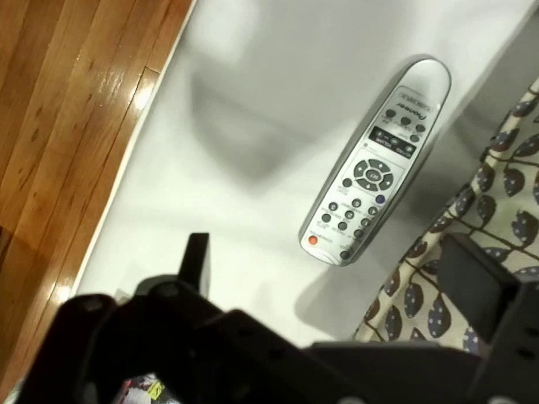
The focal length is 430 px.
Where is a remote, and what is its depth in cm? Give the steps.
Location: (388, 147)
Edge pixels: (319, 259), (441, 63)
Span in pixels = sqrt((441 - 319)^2 + (259 - 63)^2) = 231 px
Physical span ≈ 16.5 cm
Depth = focal length * physical span / span in pixels = 430 * 16.5 / 231 = 30.7 cm
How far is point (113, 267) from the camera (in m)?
0.369
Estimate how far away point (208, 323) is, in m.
0.094
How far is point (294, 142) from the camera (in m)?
0.326
